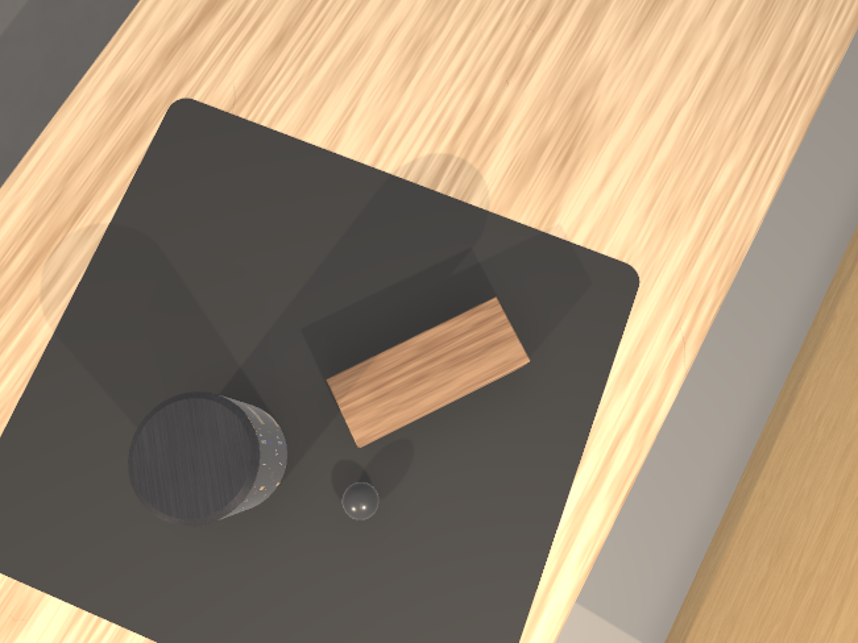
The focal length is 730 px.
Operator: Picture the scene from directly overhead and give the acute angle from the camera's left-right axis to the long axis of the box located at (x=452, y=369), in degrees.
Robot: 27
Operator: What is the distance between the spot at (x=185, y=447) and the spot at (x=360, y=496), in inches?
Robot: 5.1
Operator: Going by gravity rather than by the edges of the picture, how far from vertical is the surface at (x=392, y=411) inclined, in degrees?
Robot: 90
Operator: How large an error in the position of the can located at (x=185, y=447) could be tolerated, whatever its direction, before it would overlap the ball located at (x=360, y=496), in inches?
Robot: 1.7
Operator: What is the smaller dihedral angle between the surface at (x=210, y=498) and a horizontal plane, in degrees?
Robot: 0
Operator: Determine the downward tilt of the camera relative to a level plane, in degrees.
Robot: 80
